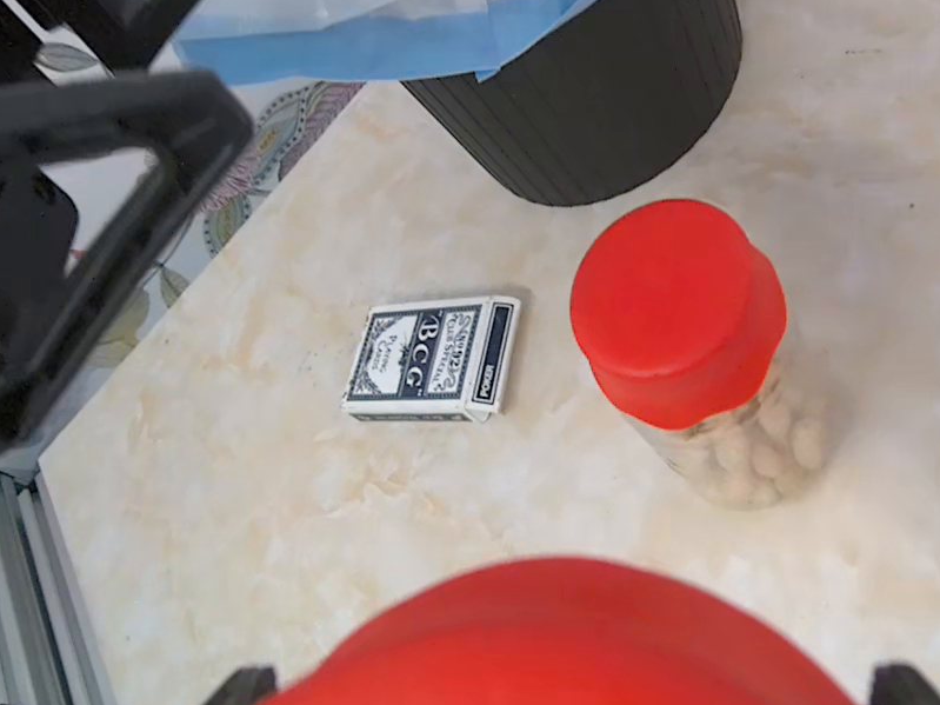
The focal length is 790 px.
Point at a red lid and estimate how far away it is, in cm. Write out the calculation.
Location: (678, 293)
Edges: (629, 213), (728, 410)
Size in the image = √((728 - 629)² + (410 - 213)²) = 220 px
True size ≈ 7.2 cm
Distance = focal length × true size / size in the image = 790 × 7.2 / 220 = 25.9 cm
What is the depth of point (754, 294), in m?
0.252
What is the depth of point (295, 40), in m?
0.311
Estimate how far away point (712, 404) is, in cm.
25.5
